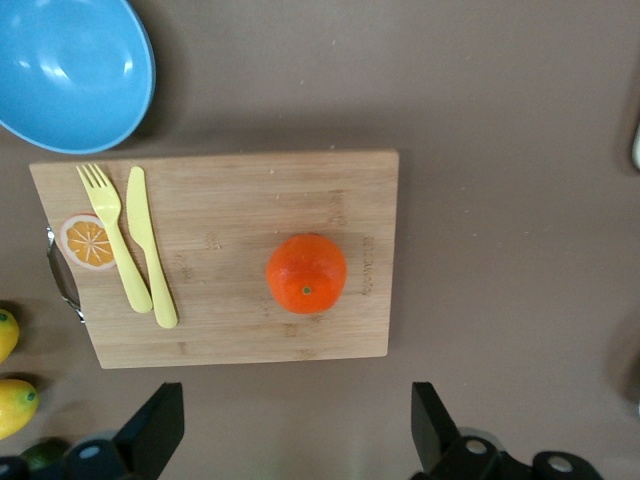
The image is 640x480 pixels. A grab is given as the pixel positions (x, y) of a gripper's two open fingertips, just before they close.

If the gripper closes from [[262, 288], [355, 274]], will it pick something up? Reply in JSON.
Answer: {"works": true}

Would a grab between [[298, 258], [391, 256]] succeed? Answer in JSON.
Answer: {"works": false, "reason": "finger_hits_object"}

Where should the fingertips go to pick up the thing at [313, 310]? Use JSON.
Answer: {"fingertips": [[257, 272], [354, 271]]}

